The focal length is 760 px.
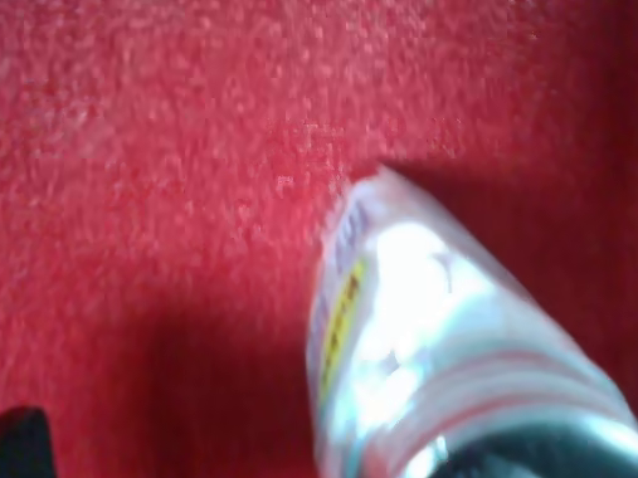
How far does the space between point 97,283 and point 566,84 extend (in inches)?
3.82

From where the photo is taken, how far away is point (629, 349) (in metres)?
0.160

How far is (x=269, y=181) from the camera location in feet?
0.478

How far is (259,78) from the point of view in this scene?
0.141 m

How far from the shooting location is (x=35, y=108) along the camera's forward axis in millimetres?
140

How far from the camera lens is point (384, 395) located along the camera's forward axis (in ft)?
0.261

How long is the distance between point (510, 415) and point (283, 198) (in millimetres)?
86

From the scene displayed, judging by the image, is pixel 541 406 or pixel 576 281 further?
pixel 576 281

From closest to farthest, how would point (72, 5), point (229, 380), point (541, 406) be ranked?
1. point (541, 406)
2. point (72, 5)
3. point (229, 380)

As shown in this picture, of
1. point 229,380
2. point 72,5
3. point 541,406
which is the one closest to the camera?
point 541,406

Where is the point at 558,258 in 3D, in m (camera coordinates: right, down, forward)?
(0.048, 0.004, 0.153)

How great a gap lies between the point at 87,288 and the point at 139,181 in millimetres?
24

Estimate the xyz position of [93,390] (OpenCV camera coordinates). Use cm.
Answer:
(-4.5, 3.0, 15.5)

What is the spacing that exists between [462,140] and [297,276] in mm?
41

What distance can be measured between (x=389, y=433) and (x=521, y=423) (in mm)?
13

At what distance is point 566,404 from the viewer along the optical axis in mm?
69

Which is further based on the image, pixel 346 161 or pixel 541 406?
pixel 346 161

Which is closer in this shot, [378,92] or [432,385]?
[432,385]

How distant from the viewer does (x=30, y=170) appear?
14.3 centimetres

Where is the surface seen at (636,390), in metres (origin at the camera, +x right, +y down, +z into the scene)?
(0.069, 0.033, 0.163)

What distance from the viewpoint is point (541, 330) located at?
84 millimetres

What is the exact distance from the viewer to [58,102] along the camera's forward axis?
0.140 metres

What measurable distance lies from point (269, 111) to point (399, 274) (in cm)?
5.8
